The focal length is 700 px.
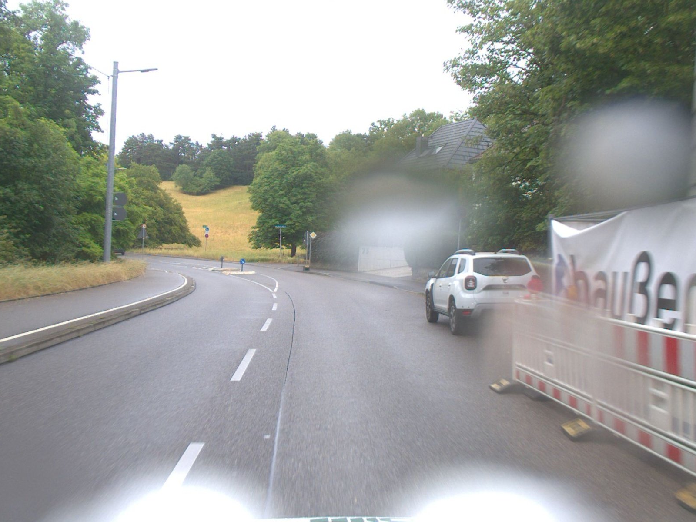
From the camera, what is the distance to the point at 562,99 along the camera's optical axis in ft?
43.6

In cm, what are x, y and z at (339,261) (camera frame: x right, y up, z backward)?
(-67, -6, -5541)

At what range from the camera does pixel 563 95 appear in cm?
1322

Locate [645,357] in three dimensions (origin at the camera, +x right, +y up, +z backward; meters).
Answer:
(2.27, -0.70, -5.41)

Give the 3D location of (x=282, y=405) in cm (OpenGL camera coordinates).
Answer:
(-67, -142, -723)

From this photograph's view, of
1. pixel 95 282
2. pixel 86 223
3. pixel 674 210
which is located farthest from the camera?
pixel 86 223

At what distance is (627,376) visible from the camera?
19.1ft

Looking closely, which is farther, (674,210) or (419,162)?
(419,162)

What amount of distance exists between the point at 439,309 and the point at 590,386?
9790 millimetres

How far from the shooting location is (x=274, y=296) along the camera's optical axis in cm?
2670

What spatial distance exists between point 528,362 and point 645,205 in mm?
2785

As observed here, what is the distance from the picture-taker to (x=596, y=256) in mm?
6694

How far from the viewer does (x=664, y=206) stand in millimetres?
5503

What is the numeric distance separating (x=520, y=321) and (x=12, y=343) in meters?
7.55

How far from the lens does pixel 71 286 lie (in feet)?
72.8

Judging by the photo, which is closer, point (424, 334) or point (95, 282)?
point (424, 334)

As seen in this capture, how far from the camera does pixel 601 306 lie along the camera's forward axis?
6.28 meters

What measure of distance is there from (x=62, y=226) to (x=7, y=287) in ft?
36.5

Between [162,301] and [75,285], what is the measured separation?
2654 mm

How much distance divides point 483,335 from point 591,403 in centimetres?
759

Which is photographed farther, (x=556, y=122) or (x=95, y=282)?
(x=95, y=282)

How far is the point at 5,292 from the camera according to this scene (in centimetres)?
1712

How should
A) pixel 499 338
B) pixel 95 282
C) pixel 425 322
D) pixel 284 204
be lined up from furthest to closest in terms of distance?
pixel 284 204 > pixel 95 282 > pixel 425 322 > pixel 499 338
